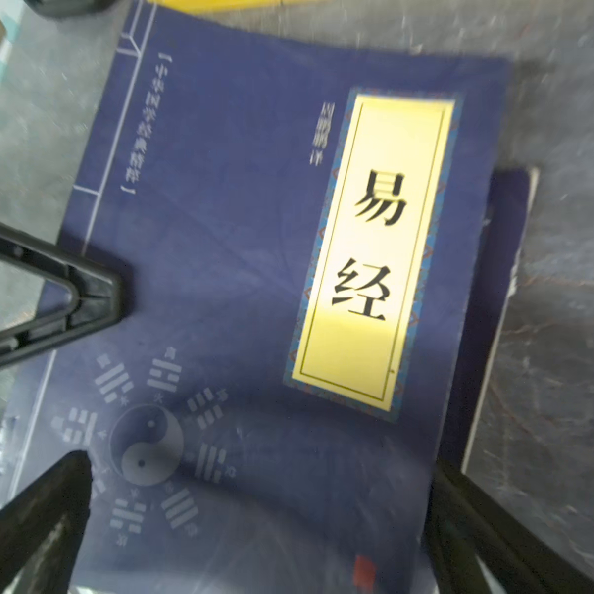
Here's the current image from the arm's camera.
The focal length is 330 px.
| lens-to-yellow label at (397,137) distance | 11 centimeters. |
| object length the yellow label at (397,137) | 9 centimeters. |
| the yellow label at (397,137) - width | 3 centimeters. |
